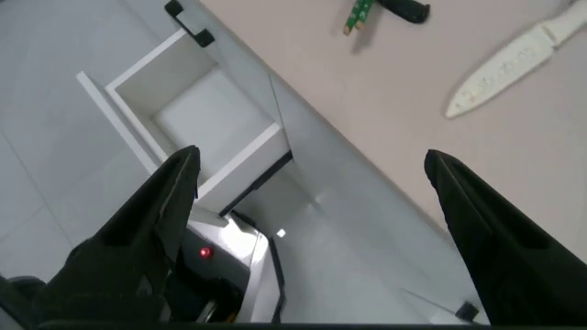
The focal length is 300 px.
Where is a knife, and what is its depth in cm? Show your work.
Location: (528, 50)
Opposite edges: (507, 44), (527, 73)
Apparent span = √((527 - 507)² + (73 - 44)²) = 35 px
Real span ≈ 3.2 cm
Distance = focal length · real span / apparent span = 300 · 3.2 / 35 = 27.4 cm
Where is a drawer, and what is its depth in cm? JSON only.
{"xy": [174, 104], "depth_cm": 73.8}
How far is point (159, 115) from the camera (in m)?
0.727
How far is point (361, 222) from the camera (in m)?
0.603
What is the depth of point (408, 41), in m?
0.278
